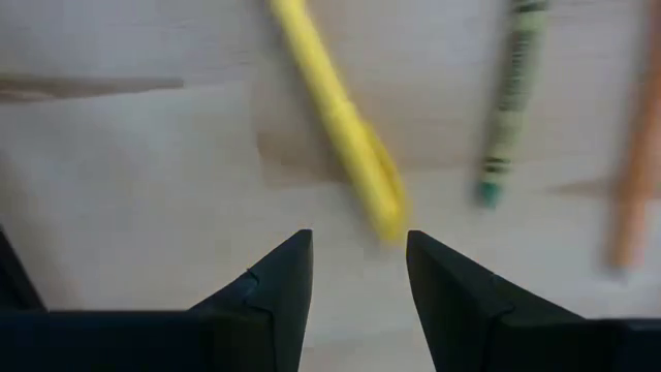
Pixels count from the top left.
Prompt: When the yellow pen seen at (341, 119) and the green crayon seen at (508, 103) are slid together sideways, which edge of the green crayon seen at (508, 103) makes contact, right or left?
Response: Left

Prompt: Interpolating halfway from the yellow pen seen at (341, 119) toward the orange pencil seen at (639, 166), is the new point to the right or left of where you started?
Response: Right

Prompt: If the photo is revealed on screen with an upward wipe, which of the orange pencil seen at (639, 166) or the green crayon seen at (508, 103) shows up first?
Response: The orange pencil

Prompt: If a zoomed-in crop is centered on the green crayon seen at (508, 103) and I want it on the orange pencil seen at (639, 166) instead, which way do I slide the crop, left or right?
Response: Right

